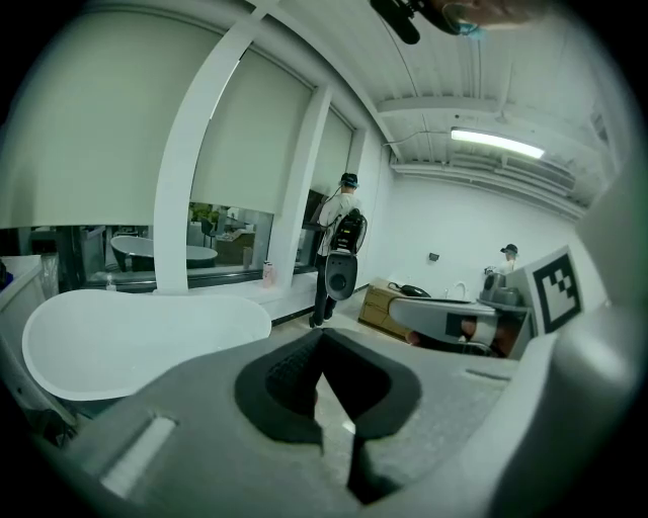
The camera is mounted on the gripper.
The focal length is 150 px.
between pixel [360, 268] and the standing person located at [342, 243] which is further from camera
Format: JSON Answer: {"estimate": "pixel [360, 268]"}
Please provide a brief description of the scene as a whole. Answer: The photo is a wide, distorted view of a white-walled indoor room with large windows partly covered by pale blinds. A person in a cap with equipment on their back stands near the windows, and a white table with rounded ends is on the left. Grey gripper parts fill the foreground, and a bright light fixture is mounted on the ceiling.
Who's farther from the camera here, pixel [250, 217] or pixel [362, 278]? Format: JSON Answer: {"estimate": "pixel [362, 278]"}
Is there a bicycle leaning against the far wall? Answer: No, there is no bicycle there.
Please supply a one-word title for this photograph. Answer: Workspace
